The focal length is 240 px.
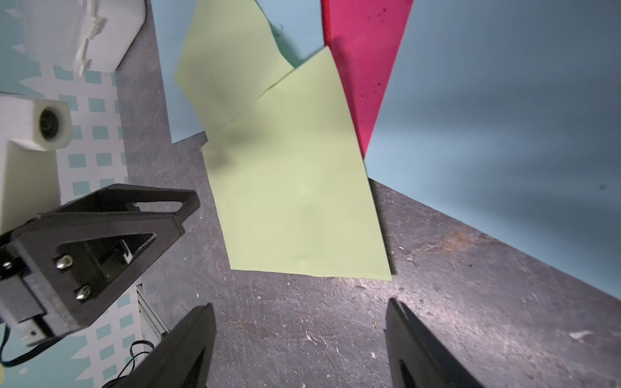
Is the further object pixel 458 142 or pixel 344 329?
pixel 344 329

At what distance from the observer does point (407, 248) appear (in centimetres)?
15.5

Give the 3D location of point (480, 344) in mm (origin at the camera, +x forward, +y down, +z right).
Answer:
(138, 76, 92)

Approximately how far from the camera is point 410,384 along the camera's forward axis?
0.077 metres

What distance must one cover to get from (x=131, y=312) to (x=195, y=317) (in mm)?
792

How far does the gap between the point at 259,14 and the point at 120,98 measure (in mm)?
499

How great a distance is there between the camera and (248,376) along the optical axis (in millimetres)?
309

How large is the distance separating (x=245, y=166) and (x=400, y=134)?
15.8cm

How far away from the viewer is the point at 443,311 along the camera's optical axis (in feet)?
0.485

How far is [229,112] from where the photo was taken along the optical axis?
0.825 feet

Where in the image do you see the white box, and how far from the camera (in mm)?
(80, 18), 317 mm

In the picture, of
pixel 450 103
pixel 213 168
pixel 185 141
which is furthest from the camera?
pixel 185 141

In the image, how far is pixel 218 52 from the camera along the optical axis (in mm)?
248

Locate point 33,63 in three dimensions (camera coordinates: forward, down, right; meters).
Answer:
(0.450, -0.251, -0.571)

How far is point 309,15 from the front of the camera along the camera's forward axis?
0.171 meters

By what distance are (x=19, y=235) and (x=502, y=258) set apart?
259mm

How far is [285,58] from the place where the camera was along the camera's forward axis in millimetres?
191

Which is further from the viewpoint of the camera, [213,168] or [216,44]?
[213,168]
